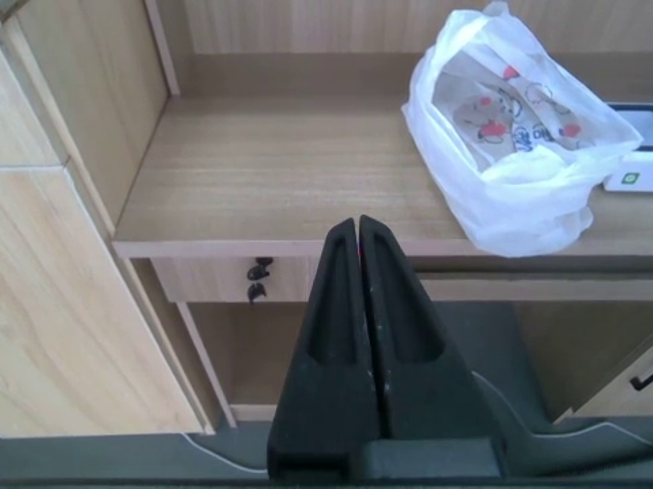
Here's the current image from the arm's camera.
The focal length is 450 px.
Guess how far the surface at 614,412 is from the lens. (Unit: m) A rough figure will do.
0.94 metres
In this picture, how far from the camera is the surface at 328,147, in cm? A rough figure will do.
59 centimetres
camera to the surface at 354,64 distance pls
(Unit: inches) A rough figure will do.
29 inches
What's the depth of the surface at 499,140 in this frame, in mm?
617 millimetres
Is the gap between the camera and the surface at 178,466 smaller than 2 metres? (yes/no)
yes
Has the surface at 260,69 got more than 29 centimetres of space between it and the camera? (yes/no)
yes
